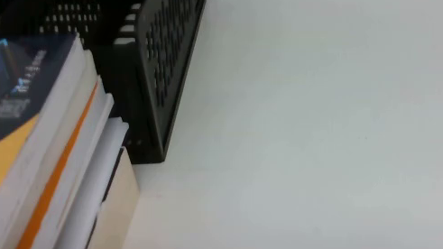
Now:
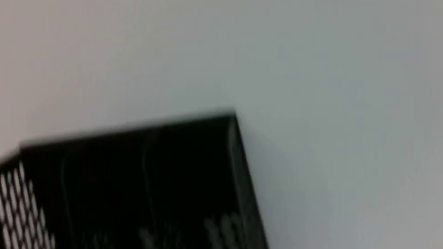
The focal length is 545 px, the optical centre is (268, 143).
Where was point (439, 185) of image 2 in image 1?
out of view
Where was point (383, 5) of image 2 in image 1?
out of view
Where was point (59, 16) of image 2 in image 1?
out of view
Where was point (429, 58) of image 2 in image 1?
out of view
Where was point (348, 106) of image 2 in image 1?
out of view
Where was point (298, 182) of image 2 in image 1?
out of view
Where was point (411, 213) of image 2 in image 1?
out of view
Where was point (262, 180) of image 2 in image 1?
out of view
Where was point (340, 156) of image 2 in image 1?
out of view
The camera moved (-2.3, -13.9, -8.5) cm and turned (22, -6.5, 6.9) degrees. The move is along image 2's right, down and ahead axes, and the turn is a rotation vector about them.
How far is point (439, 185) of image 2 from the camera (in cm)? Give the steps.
In image 1: out of view, so can't triangulate
Depth ~ 63.0 cm
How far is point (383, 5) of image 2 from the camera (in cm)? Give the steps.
In image 1: out of view, so can't triangulate
Depth ~ 57.2 cm
